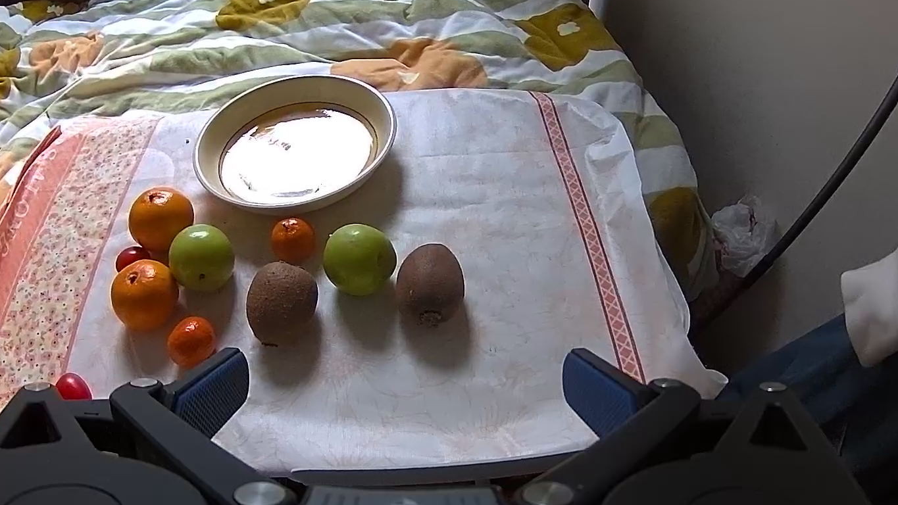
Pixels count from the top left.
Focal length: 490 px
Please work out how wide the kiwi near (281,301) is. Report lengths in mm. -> I'd say 52 millimetres.
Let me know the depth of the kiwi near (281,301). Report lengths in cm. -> 34.0 centimetres or so.
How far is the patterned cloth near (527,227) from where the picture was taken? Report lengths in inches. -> Looks like 16.6 inches.
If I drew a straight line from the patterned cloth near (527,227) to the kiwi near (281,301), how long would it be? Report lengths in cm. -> roughly 21.8 centimetres
